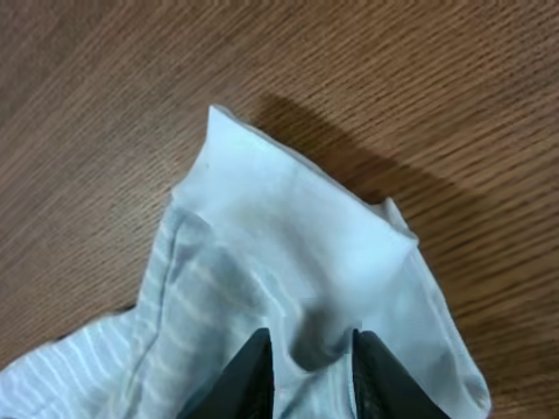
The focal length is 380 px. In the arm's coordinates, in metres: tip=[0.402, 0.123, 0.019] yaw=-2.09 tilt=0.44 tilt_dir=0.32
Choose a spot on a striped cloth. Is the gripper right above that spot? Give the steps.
Striped cloth: pixel (282, 257)
Going straight down, the gripper lands at: (349, 307)
Gap right in the picture: about -0.023 m
Gap up in the picture: about 0.014 m
Picture right, in the arm's axes = (cos(yaw), sin(yaw)) = (cos(-2.09), sin(-2.09)) = (-0.496, -0.868)
Picture up, in the arm's axes = (-sin(yaw), cos(yaw)) = (0.868, -0.496)
Move = gap right * picture right + gap up * picture up = -0.023 * (-0.496, -0.868) + 0.014 * (0.868, -0.496) = (0.024, 0.013) m
Target = tip + move = (0.402, 0.123) + (0.024, 0.013) = (0.426, 0.136) m
Distance to move = sqrt(0.024^2 + 0.013^2) = 0.027 m
Lined up (within 0.02 m)? 0.027 >= 0.02, so no
